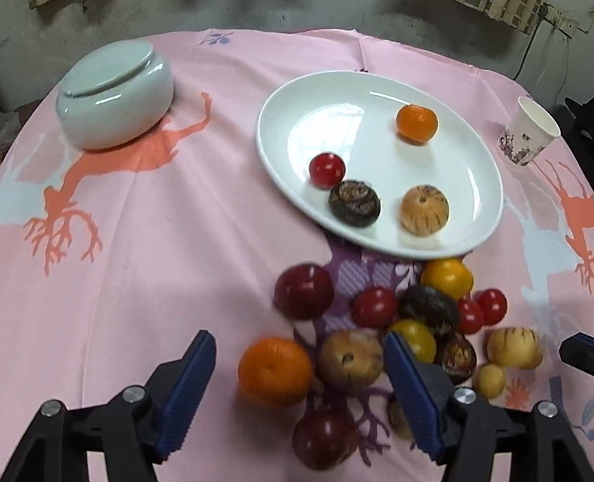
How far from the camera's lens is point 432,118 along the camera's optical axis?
0.937 feet

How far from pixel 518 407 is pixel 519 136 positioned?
30.9cm

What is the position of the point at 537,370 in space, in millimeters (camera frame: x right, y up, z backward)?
(227, -118, -202)

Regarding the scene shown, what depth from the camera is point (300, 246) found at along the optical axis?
237 millimetres

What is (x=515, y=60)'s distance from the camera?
0.77m

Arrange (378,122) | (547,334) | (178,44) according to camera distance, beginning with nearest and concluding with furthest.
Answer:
(547,334) → (378,122) → (178,44)

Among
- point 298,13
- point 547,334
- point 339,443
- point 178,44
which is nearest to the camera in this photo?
point 339,443

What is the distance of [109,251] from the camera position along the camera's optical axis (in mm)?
215

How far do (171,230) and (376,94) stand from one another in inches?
11.06

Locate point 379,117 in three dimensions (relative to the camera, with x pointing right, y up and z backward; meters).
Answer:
(0.095, 0.146, -0.329)

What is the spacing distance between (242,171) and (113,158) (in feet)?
0.46

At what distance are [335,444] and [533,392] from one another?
201 mm

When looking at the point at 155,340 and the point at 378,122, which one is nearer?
the point at 155,340

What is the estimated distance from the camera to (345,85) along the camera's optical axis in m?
0.33

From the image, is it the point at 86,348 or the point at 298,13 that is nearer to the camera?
the point at 86,348

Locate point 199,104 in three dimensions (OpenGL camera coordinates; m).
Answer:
(-0.108, 0.154, -0.308)

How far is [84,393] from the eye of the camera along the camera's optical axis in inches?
6.28

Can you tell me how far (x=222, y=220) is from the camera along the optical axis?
0.24 m

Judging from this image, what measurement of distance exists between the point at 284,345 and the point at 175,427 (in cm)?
11.1

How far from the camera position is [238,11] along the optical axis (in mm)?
714

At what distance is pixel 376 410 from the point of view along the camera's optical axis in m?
0.18

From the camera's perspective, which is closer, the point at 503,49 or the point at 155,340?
the point at 155,340

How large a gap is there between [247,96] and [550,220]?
1.317 feet
